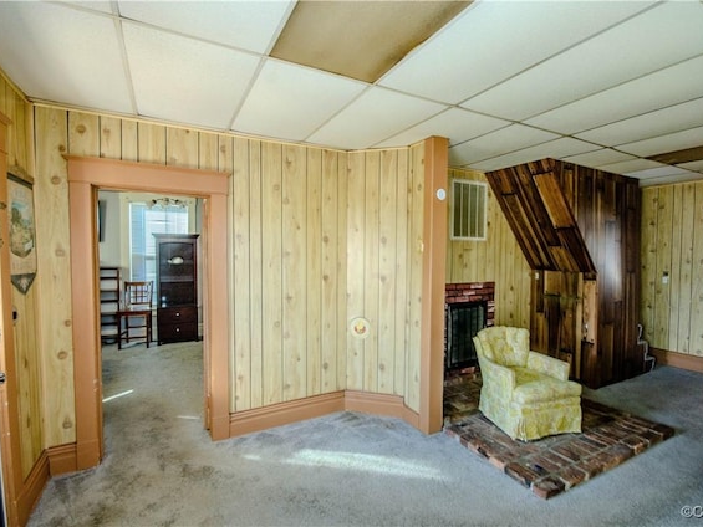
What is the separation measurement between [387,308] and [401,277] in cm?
33

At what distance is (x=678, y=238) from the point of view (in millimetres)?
4640

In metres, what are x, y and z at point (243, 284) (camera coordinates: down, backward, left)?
(0.17, -3.03, 0.91)

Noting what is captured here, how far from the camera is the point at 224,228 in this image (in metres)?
2.91

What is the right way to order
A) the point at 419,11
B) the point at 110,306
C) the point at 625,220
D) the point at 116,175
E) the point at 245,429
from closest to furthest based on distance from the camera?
the point at 419,11
the point at 116,175
the point at 245,429
the point at 625,220
the point at 110,306

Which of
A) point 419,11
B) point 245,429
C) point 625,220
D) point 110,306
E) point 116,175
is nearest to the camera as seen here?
point 419,11

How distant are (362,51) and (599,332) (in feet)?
13.3

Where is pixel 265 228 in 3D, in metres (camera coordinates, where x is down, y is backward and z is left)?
(-0.31, -3.10, 0.74)

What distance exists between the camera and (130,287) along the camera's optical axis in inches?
238

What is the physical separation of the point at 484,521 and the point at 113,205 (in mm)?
6728

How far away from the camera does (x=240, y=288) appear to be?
119 inches

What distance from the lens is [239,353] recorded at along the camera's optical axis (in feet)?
9.98

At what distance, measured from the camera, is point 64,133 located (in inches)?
96.7

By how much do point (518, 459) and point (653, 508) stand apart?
77 cm

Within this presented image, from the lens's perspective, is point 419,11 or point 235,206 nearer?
point 419,11

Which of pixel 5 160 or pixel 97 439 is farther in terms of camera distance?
pixel 97 439

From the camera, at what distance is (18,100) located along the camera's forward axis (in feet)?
7.18

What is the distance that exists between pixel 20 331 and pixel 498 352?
141 inches

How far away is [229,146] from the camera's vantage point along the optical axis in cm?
294

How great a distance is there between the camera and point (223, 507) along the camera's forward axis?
2172 millimetres

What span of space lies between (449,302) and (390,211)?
142 centimetres

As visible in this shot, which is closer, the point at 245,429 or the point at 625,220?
the point at 245,429

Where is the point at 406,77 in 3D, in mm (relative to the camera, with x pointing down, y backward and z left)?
(-995, -1895, -295)
